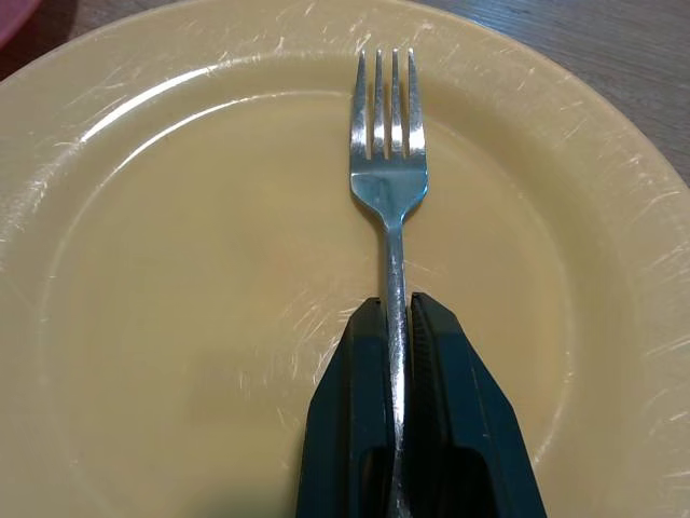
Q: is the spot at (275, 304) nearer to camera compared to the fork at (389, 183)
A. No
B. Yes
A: B.
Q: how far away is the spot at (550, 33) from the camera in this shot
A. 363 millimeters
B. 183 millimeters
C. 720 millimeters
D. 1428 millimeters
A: B.
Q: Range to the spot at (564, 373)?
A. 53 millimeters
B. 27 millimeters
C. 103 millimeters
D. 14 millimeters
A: C.
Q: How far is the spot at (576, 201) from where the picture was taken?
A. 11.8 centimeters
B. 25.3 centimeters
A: A.
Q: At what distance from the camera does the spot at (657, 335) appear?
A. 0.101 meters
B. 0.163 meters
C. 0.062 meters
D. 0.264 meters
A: A.
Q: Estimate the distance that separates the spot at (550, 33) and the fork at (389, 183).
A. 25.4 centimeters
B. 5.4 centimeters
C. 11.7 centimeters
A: C.
